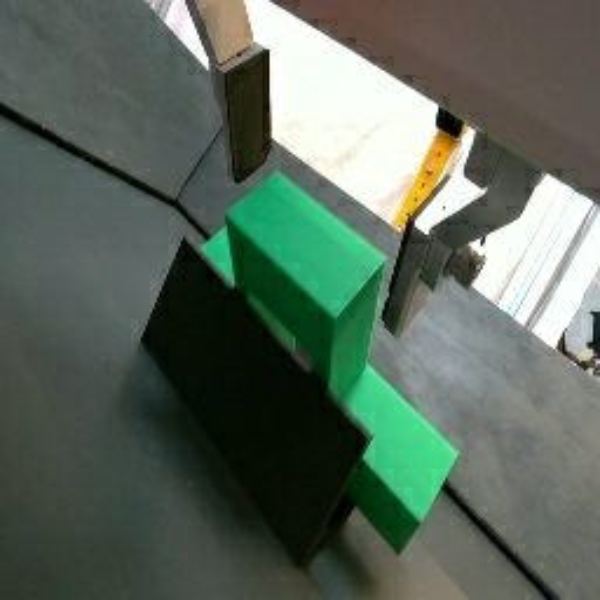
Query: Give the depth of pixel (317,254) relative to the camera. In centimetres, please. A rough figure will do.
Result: It's roughly 14 cm from the lens.
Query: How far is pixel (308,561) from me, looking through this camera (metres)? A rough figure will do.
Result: Around 0.15 m.
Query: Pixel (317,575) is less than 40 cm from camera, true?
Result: Yes
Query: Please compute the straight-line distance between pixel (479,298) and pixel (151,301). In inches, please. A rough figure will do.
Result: It's about 15 in.
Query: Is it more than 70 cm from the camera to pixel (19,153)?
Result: No
